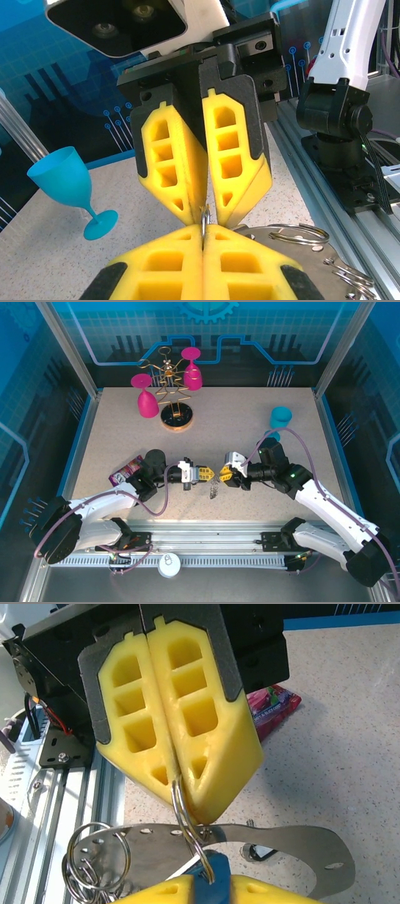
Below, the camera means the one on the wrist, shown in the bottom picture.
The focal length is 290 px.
(1) How far does the hand need to go straight ahead to be even with the blue key @ 210,899, in m? Tell me briefly.
Solution: Approximately 0.006 m.
(2) Based on the wrist camera, what up or down move of the end effector aligns it with the blue key @ 210,899, in m? Tell me briefly.
Solution: Just 0.011 m down.
